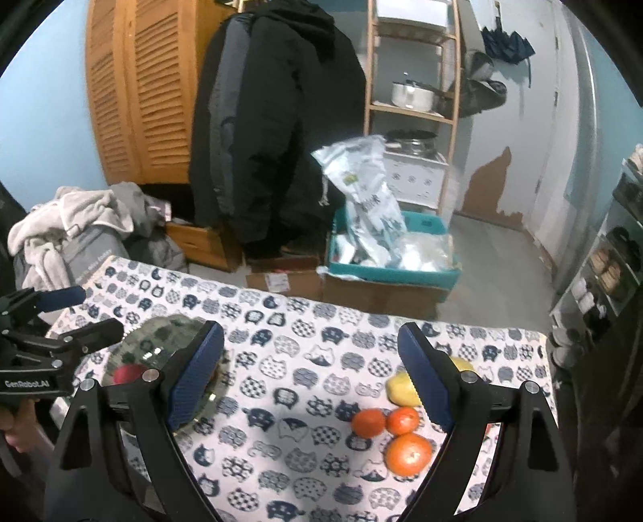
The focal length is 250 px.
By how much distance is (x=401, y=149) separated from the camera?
77.2 centimetres

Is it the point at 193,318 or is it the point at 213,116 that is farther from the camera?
the point at 213,116

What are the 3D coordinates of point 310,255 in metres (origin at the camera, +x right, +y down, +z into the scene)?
(0.000, -0.015, 0.930)

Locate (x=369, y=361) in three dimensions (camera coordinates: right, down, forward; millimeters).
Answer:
(99, 171, 383)

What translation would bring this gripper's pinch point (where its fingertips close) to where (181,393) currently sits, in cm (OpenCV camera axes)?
(-4.6, 1.0, -6.0)

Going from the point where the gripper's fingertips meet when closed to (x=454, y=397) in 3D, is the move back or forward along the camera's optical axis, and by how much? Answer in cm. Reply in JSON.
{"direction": "back", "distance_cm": 6.8}

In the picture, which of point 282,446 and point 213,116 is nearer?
point 282,446

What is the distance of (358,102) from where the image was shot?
69.3 cm

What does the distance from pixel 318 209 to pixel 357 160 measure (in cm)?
18.0

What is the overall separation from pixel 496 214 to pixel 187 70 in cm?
195.4

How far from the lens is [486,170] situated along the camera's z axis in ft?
4.12

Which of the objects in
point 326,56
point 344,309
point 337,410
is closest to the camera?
point 337,410

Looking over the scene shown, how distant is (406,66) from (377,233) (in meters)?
0.75

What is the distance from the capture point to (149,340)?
0.41m

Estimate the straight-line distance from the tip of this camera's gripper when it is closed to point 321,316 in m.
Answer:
0.32

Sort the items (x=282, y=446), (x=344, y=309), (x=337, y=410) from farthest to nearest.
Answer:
(x=344, y=309)
(x=337, y=410)
(x=282, y=446)

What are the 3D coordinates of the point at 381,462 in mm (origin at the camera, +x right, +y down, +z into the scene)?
(99, 286, 253)

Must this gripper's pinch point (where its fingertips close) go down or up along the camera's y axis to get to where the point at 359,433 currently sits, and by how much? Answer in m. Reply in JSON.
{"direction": "down", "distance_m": 0.201}

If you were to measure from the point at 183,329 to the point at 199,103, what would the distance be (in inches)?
24.47

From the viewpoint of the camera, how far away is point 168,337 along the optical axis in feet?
1.38

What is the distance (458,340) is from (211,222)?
2.480 ft

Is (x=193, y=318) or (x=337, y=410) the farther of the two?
(x=193, y=318)

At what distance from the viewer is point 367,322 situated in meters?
0.42

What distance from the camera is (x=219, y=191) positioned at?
696 mm

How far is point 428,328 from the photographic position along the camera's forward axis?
402mm

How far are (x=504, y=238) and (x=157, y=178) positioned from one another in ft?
6.56

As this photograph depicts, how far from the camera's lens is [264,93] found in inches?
20.12
